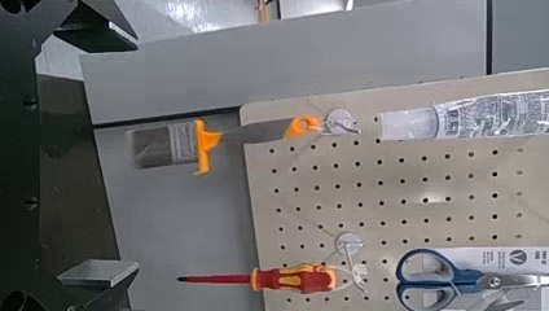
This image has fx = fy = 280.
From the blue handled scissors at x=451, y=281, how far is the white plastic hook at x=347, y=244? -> 13.4 cm.
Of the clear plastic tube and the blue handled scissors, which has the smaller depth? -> The clear plastic tube.
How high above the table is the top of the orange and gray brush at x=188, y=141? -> 11.5 cm.
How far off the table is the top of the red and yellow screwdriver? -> 11.7 cm.
